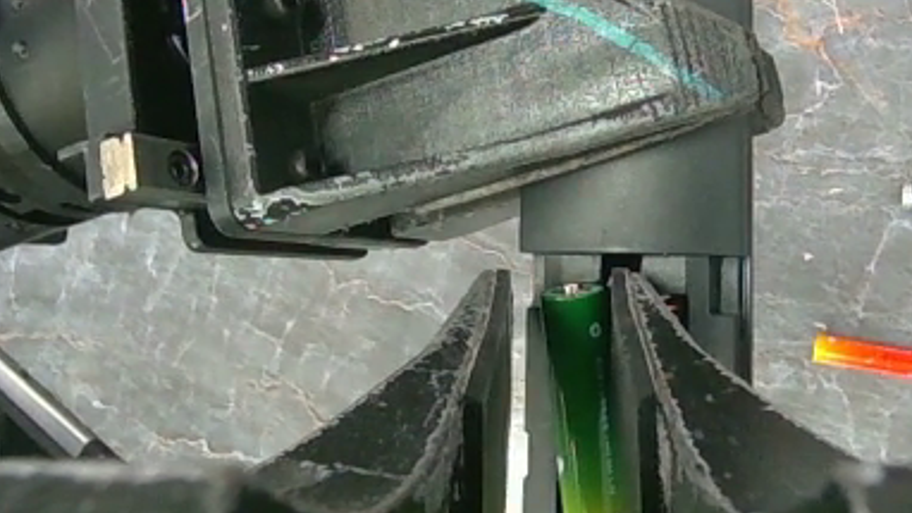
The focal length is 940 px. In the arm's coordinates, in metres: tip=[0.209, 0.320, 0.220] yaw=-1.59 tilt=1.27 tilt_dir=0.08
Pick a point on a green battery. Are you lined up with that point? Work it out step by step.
Green battery: pixel (574, 311)
Where the gripper would land if lowered straight down: (559, 294)
Offset right in the picture ~ 0.004 m
Offset up in the picture ~ -0.004 m
Picture right, in the arm's axes = (cos(yaw), sin(yaw)) = (cos(-1.59), sin(-1.59)) = (-0.019, -1.000)
Picture up, in the arm's axes = (-sin(yaw), cos(yaw)) = (1.000, -0.019)
Move = offset right * picture right + offset up * picture up = 0.004 * (-0.019, -1.000) + (-0.004) * (1.000, -0.019) = (-0.004, -0.004) m
New position = tip + move = (0.209, 0.320) + (-0.004, -0.004) = (0.205, 0.316) m
Distance to move = sqrt((-0.004)**2 + (-0.004)**2) = 0.006 m
Lined up (within 0.02 m)? 0.006 < 0.02, so yes
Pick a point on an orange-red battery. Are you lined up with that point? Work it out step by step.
Orange-red battery: pixel (834, 351)
Where the gripper would land if lowered straight down: (559, 294)
Offset right in the picture ~ 0.038 m
Offset up in the picture ~ 0.024 m (measured parallel to the ground, though from here the point appears below the landing spot)
Picture right, in the arm's axes = (cos(yaw), sin(yaw)) = (cos(-1.59), sin(-1.59)) = (-0.019, -1.000)
Picture up, in the arm's axes = (-sin(yaw), cos(yaw)) = (1.000, -0.019)
Move = offset right * picture right + offset up * picture up = 0.038 * (-0.019, -1.000) + 0.024 * (1.000, -0.019) = (0.023, -0.038) m
New position = tip + move = (0.209, 0.320) + (0.023, -0.038) = (0.232, 0.282) m
Distance to move = sqrt(0.023**2 + (-0.038)**2) = 0.044 m
Lined up (within 0.02 m)? 0.044 >= 0.02, so no
